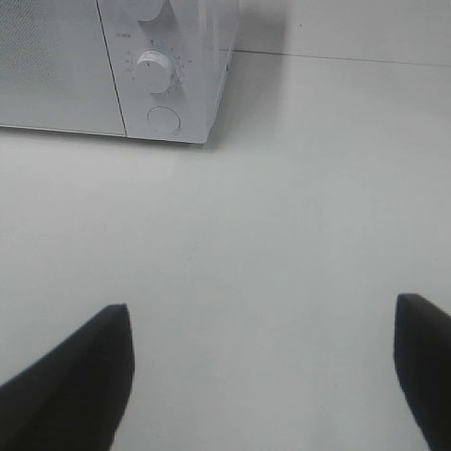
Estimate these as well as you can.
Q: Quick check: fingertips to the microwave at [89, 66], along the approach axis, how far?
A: around 15.5 in
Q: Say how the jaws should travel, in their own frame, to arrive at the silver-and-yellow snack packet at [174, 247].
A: silver-and-yellow snack packet not found
